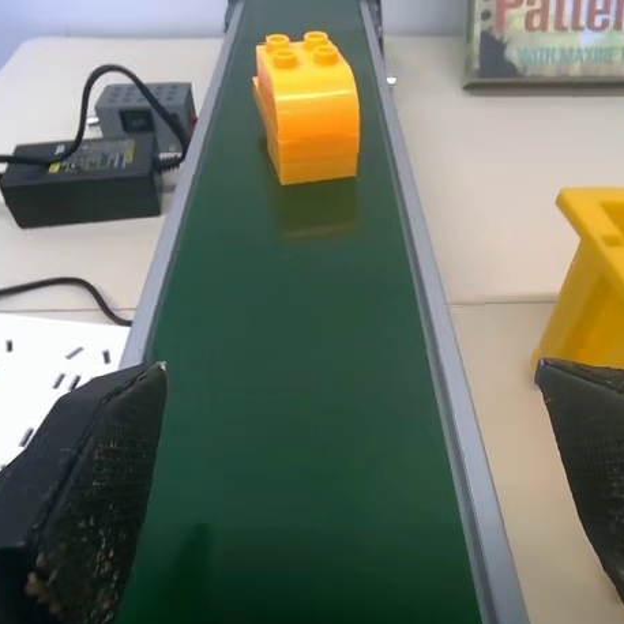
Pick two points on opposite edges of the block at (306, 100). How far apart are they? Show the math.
Actual size ≈ 6.2 cm
Endpoints: (299, 40), (317, 181)
Apparent size = √((317 − 299)² + (181 − 40)²) = 142 px
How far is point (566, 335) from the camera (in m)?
0.204
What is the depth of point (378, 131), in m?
0.254
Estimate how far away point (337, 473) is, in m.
0.129
